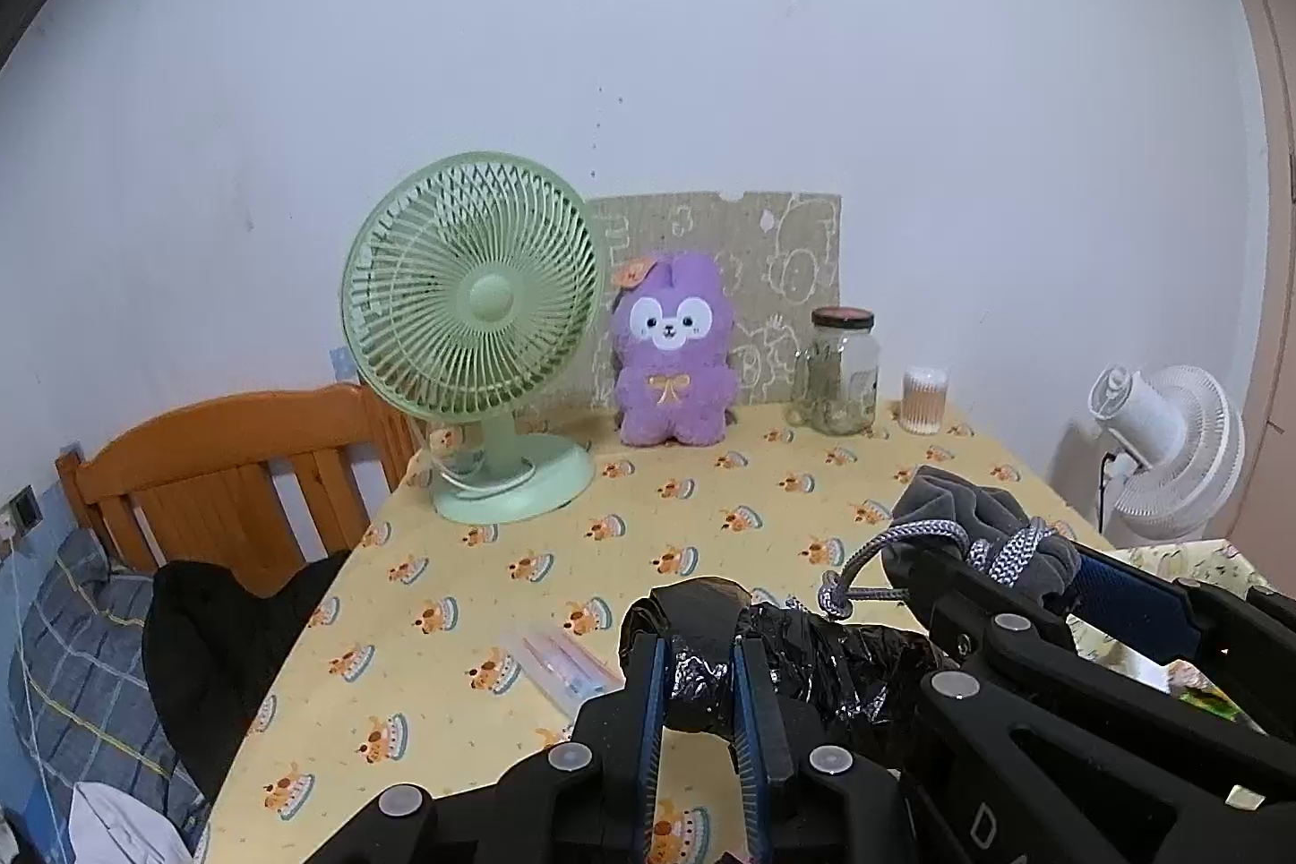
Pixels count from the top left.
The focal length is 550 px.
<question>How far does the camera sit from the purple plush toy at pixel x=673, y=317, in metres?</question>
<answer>Around 0.578 metres.</answer>
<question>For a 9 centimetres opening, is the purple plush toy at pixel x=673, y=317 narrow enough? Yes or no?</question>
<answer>No.</answer>
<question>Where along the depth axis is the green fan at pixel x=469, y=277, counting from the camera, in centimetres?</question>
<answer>That's 35.0 centimetres.</answer>
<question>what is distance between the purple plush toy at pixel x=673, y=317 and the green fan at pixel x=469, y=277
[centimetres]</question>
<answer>Close to 27.1 centimetres.</answer>
